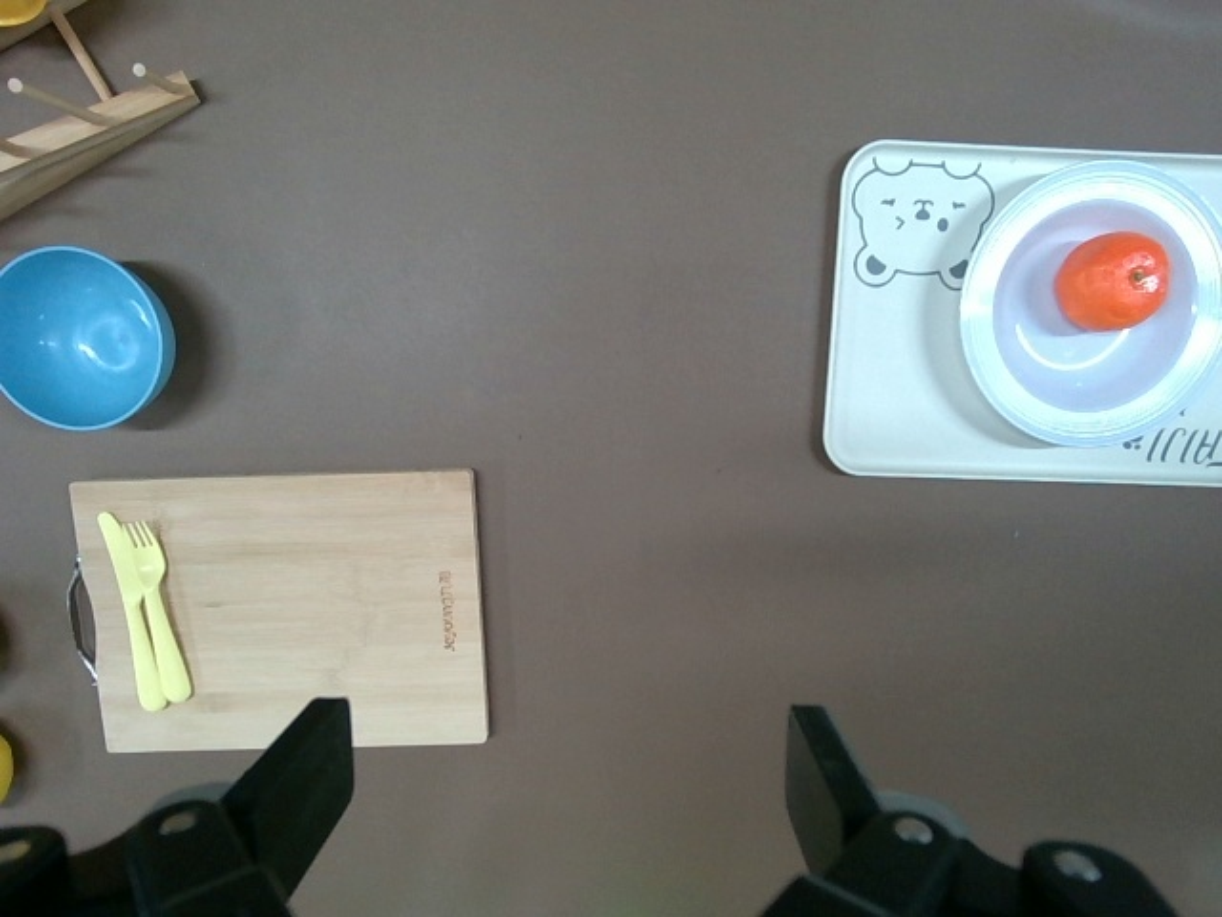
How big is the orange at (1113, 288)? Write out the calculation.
True span ≈ 7.2 cm
Edge pixels: (1113, 234), (1113, 329)
Span in pixels = 329 − 234 = 95 px
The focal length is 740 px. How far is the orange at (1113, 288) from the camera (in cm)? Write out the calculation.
Distance from the camera = focal length × true span / span in pixels = 740 × 7.2 / 95 = 56.1 cm
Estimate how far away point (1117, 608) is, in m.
0.642
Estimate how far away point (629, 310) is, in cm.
60.0
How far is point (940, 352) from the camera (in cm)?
60.8
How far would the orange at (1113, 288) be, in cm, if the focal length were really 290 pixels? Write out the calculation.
Distance from the camera = focal length × true span / span in pixels = 290 × 7.2 / 95 = 22.0 cm
